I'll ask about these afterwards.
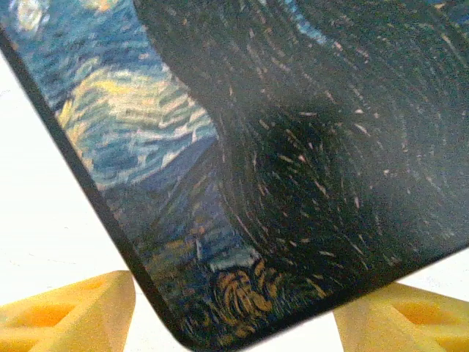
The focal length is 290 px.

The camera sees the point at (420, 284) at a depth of 145 mm.
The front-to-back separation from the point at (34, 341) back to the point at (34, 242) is 125 mm.
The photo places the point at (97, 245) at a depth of 174 mm.
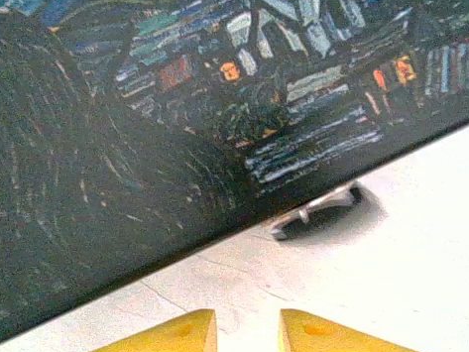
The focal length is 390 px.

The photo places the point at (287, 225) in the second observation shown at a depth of 160 mm.
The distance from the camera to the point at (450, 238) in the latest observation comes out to 158 mm.
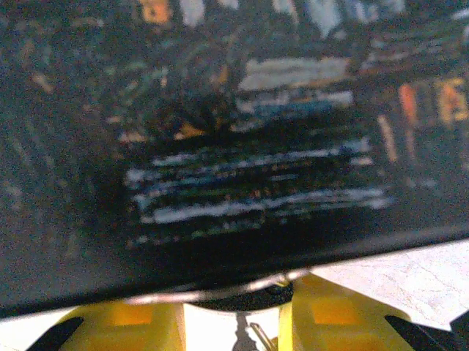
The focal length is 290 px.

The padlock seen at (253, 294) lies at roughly 77 mm from the camera.
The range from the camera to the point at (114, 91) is 51 mm.
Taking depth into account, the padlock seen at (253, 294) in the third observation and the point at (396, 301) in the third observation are 236 mm apart.
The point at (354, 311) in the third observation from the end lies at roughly 77 mm from the camera.
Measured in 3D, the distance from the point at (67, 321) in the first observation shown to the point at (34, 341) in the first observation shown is 6 mm.
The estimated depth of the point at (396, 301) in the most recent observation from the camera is 250 mm.
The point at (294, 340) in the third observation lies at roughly 56 mm from the camera.
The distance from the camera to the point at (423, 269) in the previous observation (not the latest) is 159 mm.
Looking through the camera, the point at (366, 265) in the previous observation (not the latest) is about 160 mm away.
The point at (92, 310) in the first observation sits 67 mm from the camera.
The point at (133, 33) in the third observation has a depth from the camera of 49 mm.
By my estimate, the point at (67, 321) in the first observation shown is 62 mm from the camera.
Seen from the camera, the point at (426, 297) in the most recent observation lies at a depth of 253 mm.
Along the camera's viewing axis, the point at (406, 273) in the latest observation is 239 mm out.
